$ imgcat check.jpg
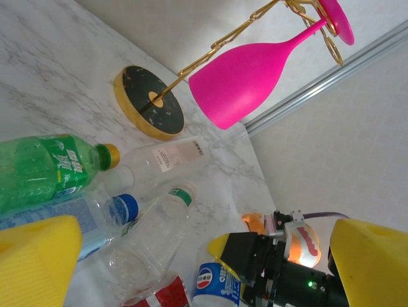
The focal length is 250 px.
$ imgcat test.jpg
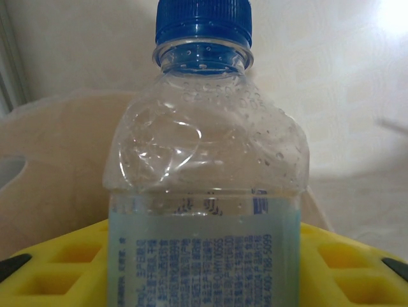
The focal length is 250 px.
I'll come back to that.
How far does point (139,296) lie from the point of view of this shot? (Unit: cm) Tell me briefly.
5.1 cm or so.
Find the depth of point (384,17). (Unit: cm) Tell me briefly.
22.0 cm or so.
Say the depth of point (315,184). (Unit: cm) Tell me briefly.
About 39.8 cm.
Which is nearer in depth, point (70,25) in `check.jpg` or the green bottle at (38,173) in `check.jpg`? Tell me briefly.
That would be the green bottle at (38,173) in `check.jpg`.
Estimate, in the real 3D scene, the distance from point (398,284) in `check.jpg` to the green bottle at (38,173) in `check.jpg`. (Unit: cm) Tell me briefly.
Roughly 22.9 cm in a straight line.
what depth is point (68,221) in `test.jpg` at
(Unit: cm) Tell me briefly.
The depth is 27.8 cm.
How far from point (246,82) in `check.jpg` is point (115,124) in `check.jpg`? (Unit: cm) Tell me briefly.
I get 21.2 cm.
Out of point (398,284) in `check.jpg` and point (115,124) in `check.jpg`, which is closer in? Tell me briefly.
Closer: point (398,284) in `check.jpg`
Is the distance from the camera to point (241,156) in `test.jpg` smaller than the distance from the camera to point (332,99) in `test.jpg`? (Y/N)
Y.
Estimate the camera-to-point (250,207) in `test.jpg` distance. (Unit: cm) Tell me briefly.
6.0 cm or so.
